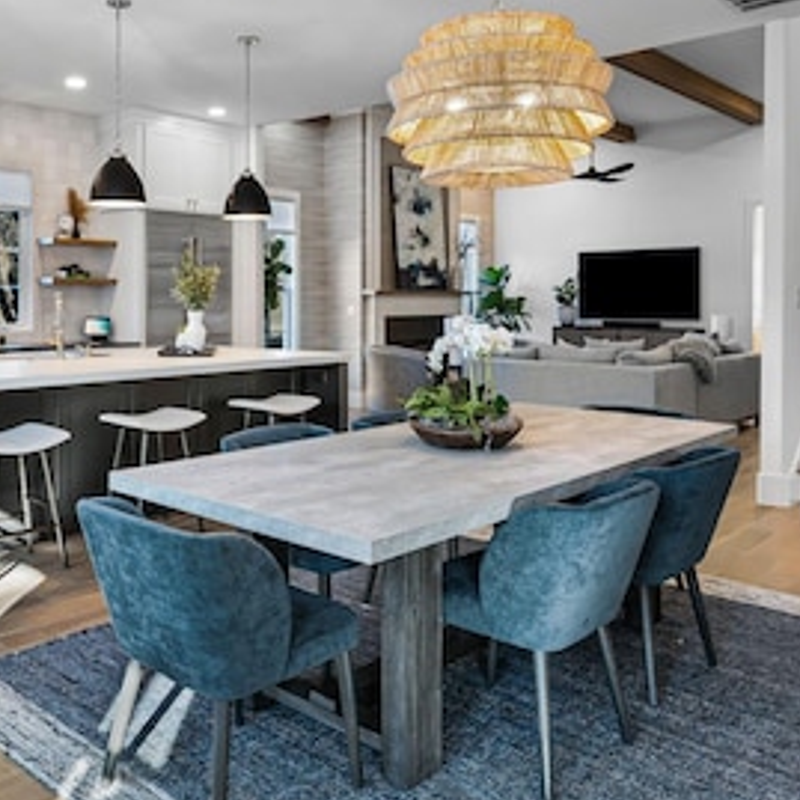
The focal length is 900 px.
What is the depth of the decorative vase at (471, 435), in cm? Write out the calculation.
Opposite edges: (410, 428), (523, 424)
Real size ~ 35.9 cm
Apparent size = sqrt((523 - 410)**2 + (428 - 424)**2) = 113 px
Distance = focal length * real size / apparent size = 900 * 35.9 / 113 = 285.9 cm
